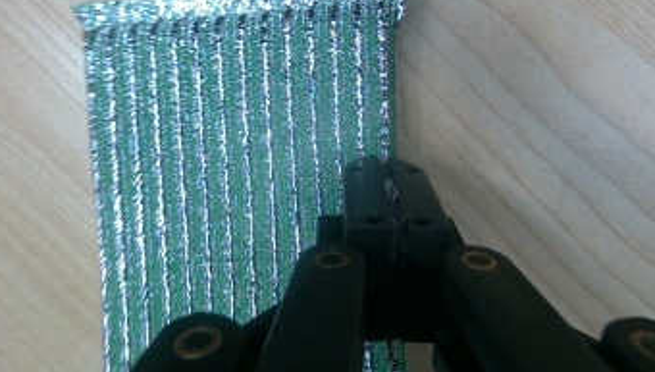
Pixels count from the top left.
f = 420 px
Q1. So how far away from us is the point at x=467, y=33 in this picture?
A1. 11.8 cm.

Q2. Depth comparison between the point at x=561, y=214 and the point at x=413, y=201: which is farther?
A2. The point at x=561, y=214.

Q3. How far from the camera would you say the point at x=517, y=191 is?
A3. 12.1 cm.

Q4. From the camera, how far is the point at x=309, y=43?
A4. 10.0 cm.

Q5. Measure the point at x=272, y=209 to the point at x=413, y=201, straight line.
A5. 3.9 cm.

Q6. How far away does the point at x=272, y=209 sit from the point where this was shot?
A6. 10.8 cm.

